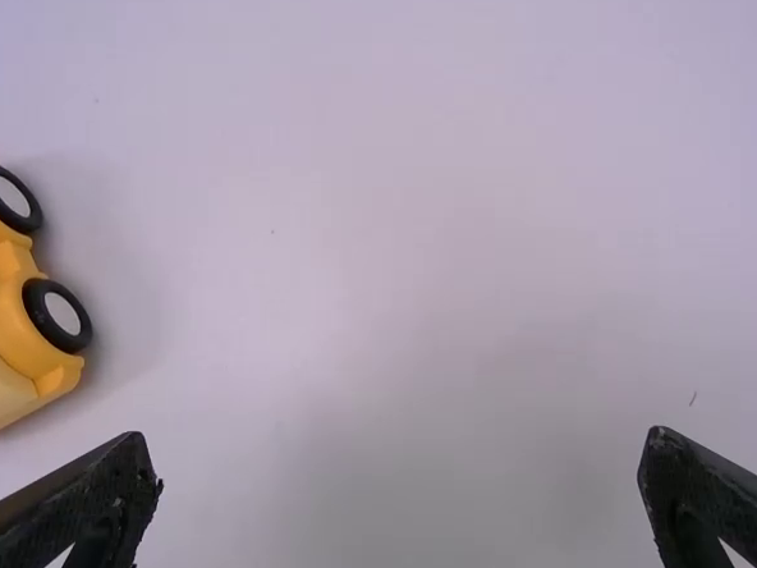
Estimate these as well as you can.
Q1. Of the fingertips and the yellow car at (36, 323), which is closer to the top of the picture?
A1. the yellow car at (36, 323)

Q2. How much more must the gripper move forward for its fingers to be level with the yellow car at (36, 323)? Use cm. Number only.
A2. 5.9

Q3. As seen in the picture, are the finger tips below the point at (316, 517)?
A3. no

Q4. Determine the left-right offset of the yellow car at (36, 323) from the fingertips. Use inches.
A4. 4.3 to the left

